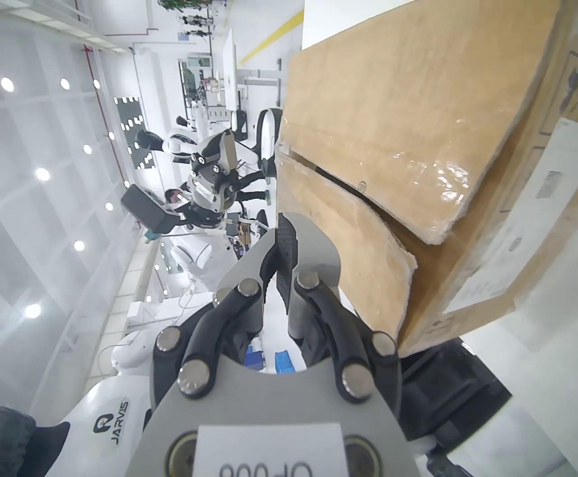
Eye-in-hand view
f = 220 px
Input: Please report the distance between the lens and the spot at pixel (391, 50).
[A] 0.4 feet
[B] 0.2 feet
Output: [A]
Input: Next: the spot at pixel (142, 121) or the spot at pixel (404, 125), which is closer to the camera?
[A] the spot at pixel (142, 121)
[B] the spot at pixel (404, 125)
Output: [B]
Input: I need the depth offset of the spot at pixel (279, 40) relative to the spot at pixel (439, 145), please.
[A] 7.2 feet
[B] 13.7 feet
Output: [A]
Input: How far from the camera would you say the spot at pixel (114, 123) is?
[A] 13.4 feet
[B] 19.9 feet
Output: [B]
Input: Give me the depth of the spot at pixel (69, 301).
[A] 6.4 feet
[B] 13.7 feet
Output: [B]
